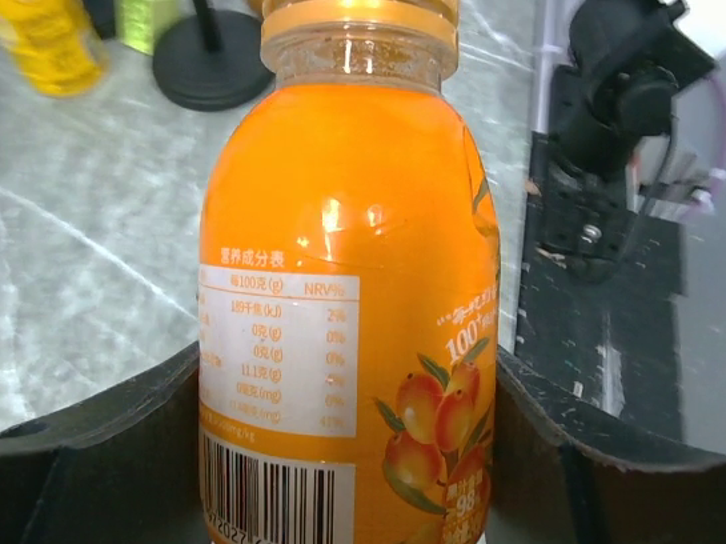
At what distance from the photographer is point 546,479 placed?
0.250 ft

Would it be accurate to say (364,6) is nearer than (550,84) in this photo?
Yes

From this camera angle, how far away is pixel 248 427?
0.288 ft

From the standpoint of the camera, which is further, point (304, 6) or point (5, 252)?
point (5, 252)

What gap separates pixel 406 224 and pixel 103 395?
2.50 inches

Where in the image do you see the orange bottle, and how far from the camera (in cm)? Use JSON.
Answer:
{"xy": [347, 302], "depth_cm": 8.2}

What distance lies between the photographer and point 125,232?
396mm

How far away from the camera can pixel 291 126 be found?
9.0cm

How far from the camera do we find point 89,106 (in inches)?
17.74

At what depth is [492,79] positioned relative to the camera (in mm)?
481

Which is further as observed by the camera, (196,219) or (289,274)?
(196,219)

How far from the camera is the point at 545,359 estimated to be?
35.9 cm

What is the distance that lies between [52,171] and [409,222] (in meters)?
0.427

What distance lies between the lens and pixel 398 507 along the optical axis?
86 mm

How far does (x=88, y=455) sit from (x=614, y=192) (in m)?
0.430

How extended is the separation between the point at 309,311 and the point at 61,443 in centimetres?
3.8

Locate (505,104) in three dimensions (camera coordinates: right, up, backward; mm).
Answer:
(129, 151, -468)

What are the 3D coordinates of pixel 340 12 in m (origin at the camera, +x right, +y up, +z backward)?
(-0.004, 0.045, -0.090)
